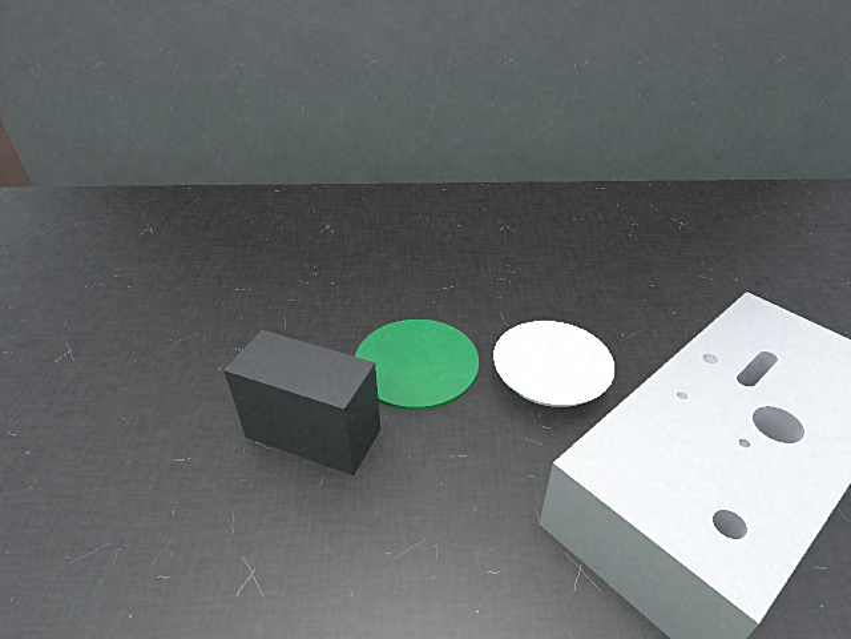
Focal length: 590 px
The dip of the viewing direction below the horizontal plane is 40°.
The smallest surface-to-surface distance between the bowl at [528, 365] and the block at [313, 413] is 0.086 m.
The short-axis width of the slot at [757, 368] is 0.011 m.
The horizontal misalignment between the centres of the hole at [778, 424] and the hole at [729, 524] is 0.077 m.
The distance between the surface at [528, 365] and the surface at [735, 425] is 0.148 m.
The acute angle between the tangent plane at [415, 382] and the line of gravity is 90°.
